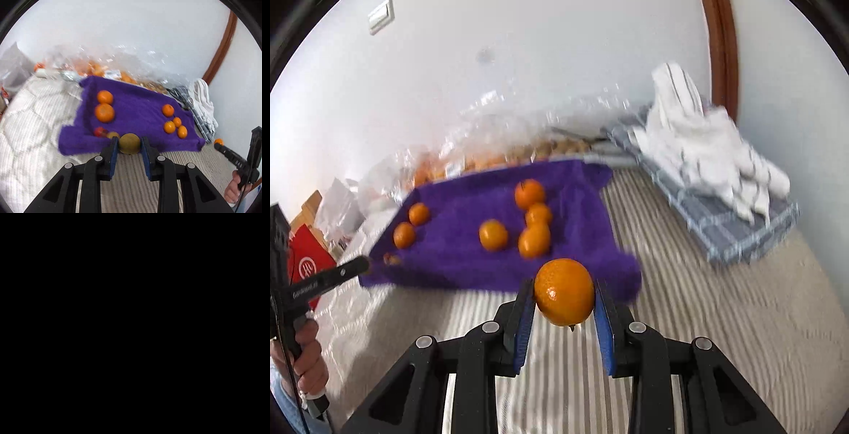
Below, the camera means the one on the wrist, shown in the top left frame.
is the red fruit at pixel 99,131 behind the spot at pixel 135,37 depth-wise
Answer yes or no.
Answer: no
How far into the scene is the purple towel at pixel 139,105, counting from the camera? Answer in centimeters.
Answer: 31.0
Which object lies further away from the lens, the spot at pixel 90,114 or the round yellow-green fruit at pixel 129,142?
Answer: spot at pixel 90,114
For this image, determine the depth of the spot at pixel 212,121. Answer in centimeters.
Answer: 37.6
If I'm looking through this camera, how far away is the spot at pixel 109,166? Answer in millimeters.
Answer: 71
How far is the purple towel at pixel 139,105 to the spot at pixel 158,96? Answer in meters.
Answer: 0.098
